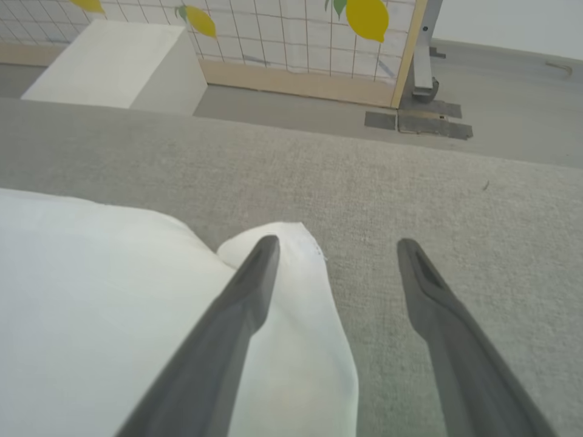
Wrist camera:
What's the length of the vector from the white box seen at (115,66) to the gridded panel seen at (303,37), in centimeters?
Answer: They're about 36.7 cm apart.
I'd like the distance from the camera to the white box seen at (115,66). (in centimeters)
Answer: About 60.1 cm from the camera.
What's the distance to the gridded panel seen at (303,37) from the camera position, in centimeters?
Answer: About 59.5 cm from the camera.
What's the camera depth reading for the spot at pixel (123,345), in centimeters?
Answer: Its depth is about 13.0 cm.
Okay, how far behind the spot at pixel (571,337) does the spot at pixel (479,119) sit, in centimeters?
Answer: Something like 54.5 cm.
